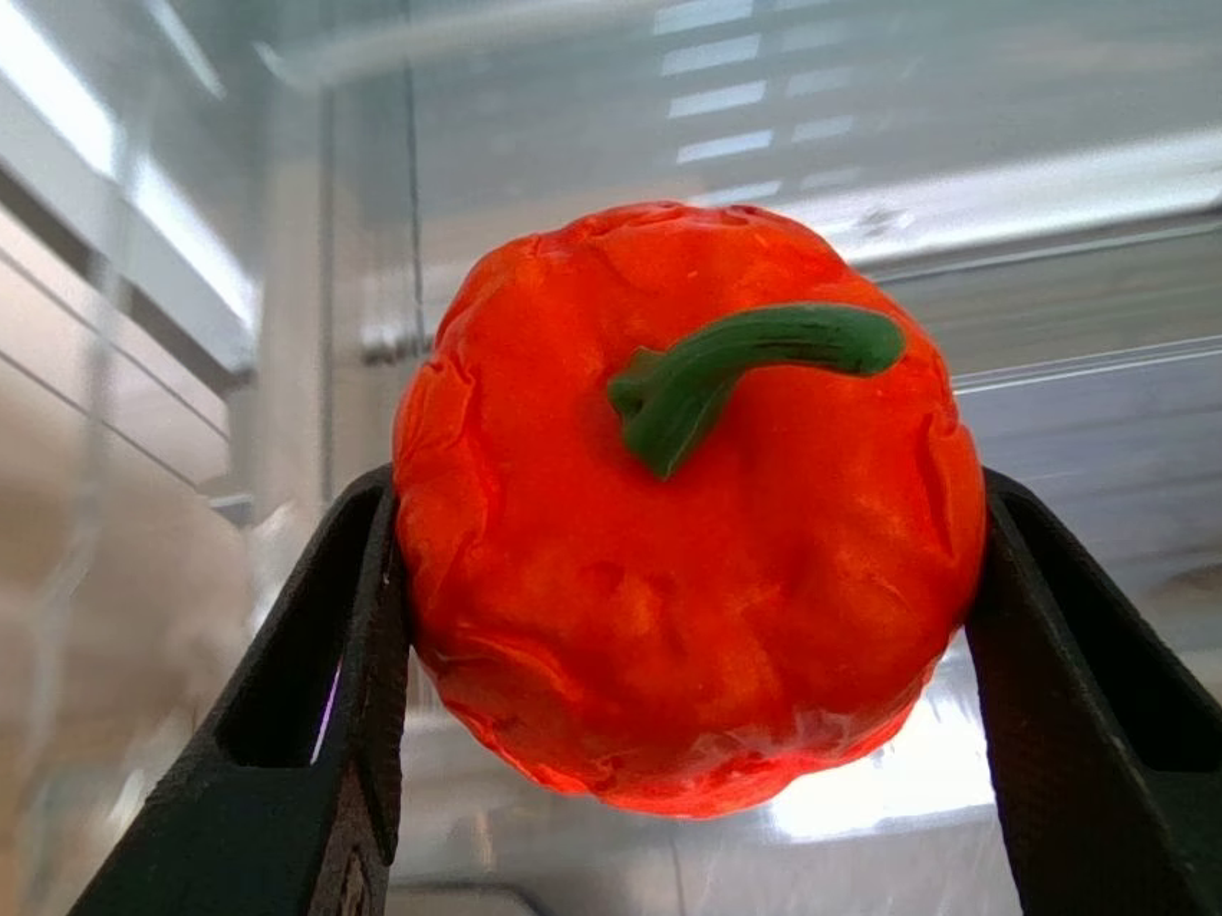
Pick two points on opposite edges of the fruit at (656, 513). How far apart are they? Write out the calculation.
Real span: about 6.2 cm
Endpoints: (405, 557), (975, 458)
Span in pixels = sqrt((975 - 405)^2 + (557 - 458)^2) = 579 px
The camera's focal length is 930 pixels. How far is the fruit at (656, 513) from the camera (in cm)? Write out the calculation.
Distance from the camera = focal length * real span / span in pixels = 930 * 6.2 / 579 = 10.0 cm
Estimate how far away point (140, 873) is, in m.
0.067
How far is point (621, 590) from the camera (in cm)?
9.3
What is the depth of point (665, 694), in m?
0.091
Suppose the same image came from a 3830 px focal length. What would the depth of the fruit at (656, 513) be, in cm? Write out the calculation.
Distance from the camera = focal length * real span / span in pixels = 3830 * 6.2 / 579 = 41.0 cm
